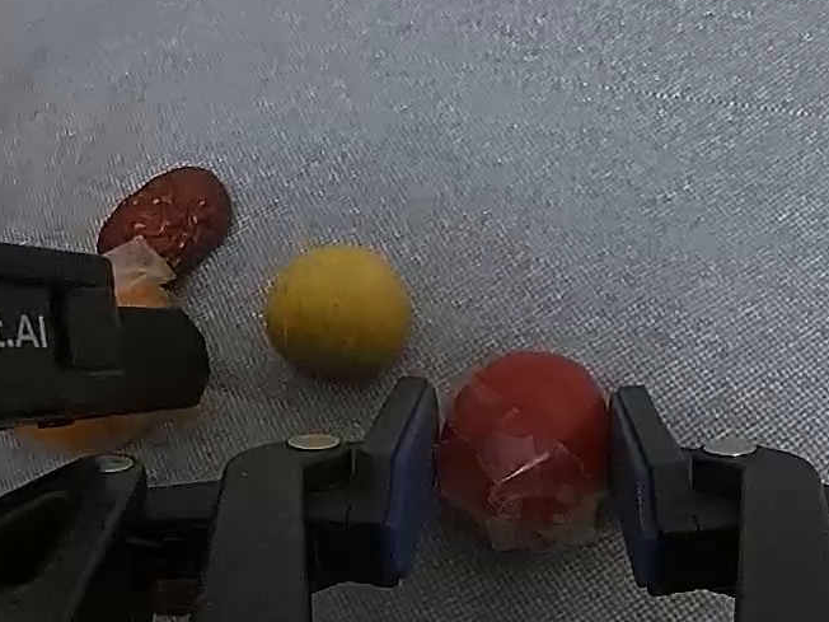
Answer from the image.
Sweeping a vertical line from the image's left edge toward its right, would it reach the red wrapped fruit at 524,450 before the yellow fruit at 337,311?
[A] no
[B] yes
A
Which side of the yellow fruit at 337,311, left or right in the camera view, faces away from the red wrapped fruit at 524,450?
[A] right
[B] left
B
